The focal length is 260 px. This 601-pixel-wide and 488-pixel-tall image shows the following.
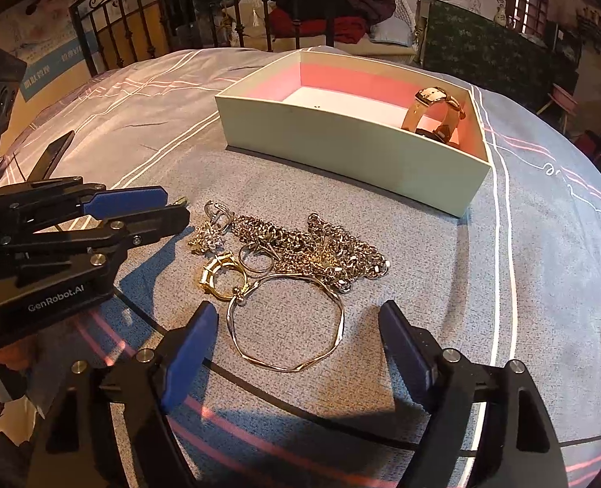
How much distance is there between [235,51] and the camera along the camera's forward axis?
1.472ft

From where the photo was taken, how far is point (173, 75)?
0.395m

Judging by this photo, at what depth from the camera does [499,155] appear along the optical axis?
0.193 metres

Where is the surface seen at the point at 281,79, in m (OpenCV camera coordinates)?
(-0.020, -0.174, 0.230)

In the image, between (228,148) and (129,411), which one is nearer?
(129,411)

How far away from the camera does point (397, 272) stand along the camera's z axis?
0.130 meters

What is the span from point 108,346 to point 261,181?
0.467 feet

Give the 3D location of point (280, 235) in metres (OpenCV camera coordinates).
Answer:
(-0.011, -0.005, 0.143)

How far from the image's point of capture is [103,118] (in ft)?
1.011

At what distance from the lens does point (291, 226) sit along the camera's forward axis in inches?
5.84

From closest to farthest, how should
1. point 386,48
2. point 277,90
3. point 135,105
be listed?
point 277,90 → point 135,105 → point 386,48

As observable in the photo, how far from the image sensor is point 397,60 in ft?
3.495

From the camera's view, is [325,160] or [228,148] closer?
[325,160]

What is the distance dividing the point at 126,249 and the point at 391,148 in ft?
0.501

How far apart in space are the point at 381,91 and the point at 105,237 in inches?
11.14

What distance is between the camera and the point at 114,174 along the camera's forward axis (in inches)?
7.83

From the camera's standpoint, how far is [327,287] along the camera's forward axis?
12.5 centimetres

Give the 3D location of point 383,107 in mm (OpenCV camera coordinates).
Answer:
(91, -147, 238)

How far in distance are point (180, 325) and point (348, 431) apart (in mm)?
91

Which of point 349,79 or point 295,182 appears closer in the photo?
point 295,182

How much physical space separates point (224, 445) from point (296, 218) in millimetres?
128

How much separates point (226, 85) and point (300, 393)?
1.271ft

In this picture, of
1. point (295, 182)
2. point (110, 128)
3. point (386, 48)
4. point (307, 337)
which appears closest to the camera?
point (307, 337)
